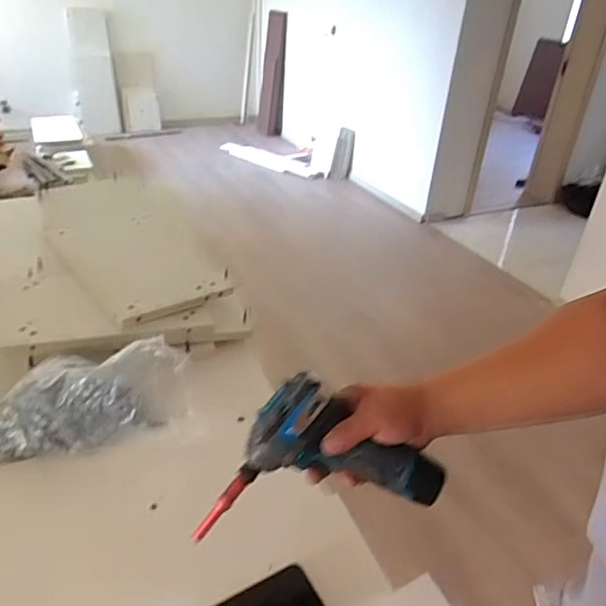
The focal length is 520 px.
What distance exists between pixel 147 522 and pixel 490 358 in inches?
18.69

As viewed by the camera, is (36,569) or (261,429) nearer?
(261,429)

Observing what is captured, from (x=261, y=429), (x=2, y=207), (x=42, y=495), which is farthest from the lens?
(x=2, y=207)

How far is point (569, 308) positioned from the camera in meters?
0.53

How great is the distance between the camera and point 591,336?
0.53 meters

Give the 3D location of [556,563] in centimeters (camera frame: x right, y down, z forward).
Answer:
(74.1, 76.4, 152.8)

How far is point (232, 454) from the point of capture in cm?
77.3

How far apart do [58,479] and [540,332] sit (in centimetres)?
63.9

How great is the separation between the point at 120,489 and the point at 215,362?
0.924ft

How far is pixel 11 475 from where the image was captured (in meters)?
0.72

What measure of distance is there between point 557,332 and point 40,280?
0.97 meters

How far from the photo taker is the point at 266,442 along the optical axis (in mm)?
519

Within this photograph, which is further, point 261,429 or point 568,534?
point 568,534

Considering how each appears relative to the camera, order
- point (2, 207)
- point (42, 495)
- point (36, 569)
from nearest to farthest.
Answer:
1. point (36, 569)
2. point (42, 495)
3. point (2, 207)

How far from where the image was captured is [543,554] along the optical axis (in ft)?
5.06

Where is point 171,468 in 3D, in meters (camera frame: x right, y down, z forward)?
(-0.186, 0.234, 0.736)

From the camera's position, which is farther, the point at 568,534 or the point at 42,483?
the point at 568,534

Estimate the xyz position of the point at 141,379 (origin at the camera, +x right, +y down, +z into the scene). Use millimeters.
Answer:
(-218, 104, 704)

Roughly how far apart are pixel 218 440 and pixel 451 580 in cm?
108.1

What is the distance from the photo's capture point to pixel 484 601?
4.909 feet

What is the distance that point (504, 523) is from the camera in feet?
5.09

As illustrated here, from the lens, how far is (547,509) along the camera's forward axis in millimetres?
1560

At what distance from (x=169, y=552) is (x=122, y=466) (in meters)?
0.14
